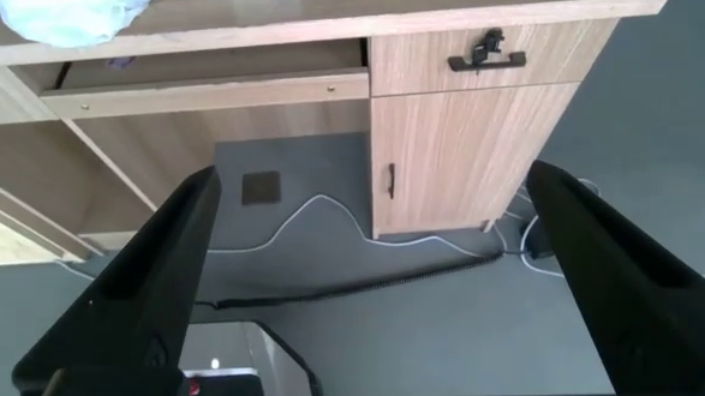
| which nearer the spot at x=70, y=267 vs the spot at x=551, y=54 | the spot at x=551, y=54 |
| viewer distance to the spot at x=380, y=137 | 68.3 centimetres |
| camera range to the spot at x=173, y=13 | 49.8 centimetres |
| depth reading for the spot at x=425, y=79 | 57.7 centimetres |
| distance camera to the spot at x=668, y=28 | 155.3 centimetres |
